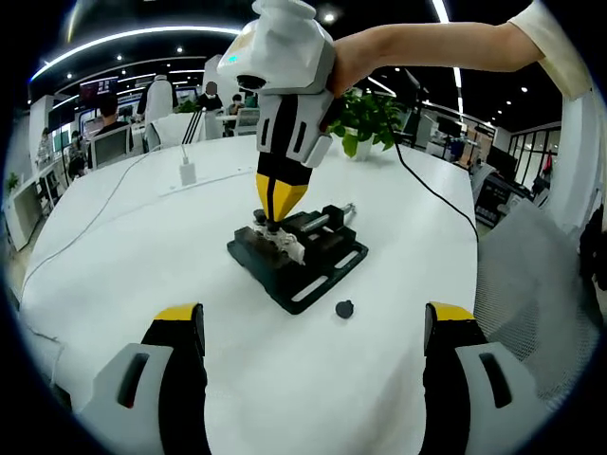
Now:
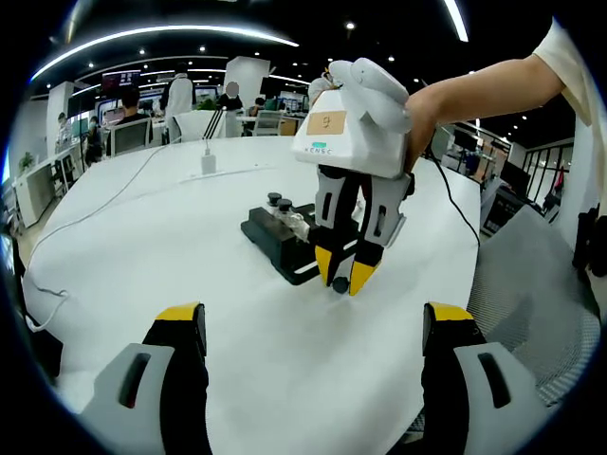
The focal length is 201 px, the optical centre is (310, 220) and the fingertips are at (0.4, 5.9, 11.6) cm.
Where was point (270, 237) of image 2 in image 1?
[262, 262]
